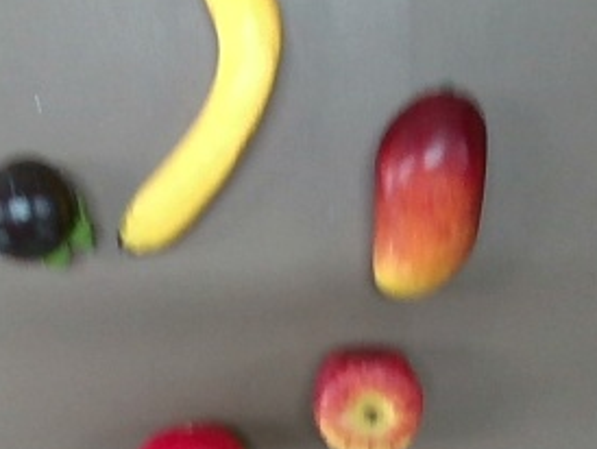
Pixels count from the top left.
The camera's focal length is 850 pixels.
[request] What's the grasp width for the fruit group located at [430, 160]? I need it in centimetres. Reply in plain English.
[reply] Just about 6.0 centimeters.
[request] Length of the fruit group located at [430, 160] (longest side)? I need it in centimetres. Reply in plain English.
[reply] Roughly 11.4 centimeters.
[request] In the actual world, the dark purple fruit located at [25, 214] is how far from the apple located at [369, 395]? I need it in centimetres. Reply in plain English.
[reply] approx 22.4 centimeters
